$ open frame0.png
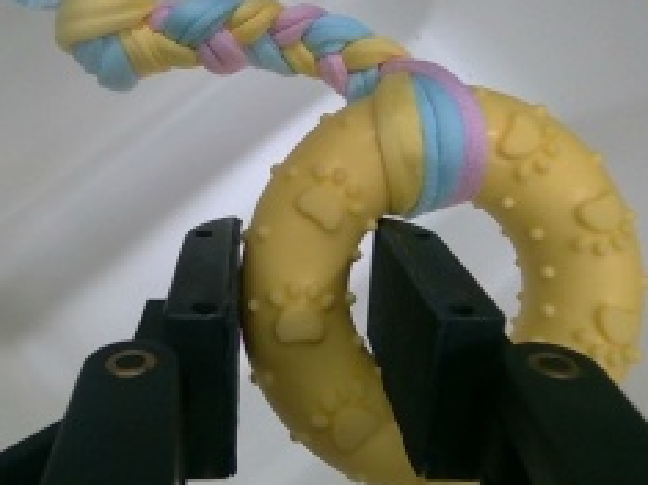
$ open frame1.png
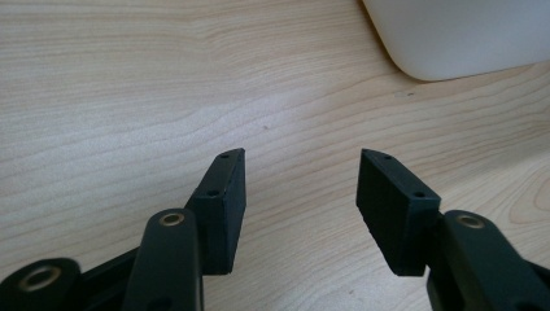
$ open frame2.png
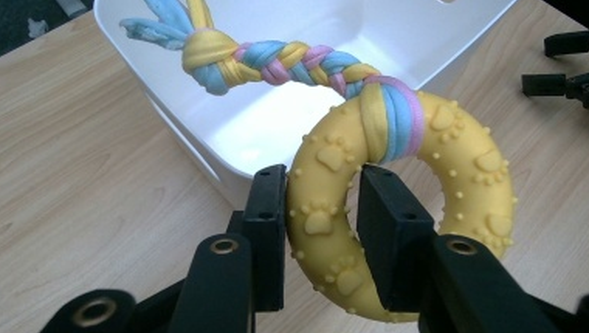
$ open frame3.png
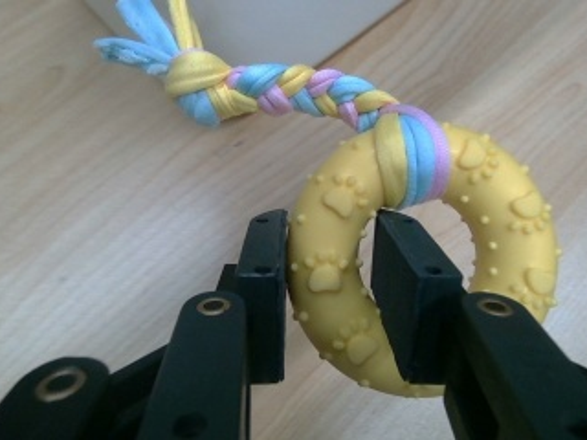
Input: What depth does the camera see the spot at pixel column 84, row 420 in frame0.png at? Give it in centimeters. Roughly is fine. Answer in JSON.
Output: {"value_cm": 6}
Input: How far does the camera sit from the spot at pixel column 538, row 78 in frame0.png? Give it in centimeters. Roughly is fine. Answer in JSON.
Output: {"value_cm": 26}
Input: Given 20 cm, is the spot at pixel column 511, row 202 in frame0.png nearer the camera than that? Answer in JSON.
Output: {"value": true}
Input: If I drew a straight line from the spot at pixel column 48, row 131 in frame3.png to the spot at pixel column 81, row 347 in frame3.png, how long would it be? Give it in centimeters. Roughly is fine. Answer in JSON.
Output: {"value_cm": 13}
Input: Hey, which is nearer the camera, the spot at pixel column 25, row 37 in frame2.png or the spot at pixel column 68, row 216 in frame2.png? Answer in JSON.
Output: {"value": "spot at pixel column 68, row 216 in frame2.png"}
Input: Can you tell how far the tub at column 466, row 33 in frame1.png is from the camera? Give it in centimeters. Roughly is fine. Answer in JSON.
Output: {"value_cm": 17}
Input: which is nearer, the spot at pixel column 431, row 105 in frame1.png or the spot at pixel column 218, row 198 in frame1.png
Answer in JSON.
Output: {"value": "spot at pixel column 218, row 198 in frame1.png"}
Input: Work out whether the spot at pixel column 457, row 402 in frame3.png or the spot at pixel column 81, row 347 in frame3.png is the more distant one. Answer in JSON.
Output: {"value": "spot at pixel column 81, row 347 in frame3.png"}
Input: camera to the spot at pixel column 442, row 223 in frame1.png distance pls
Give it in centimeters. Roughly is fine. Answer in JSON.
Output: {"value_cm": 7}
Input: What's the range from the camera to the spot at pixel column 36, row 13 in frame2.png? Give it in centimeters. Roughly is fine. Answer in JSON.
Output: {"value_cm": 116}
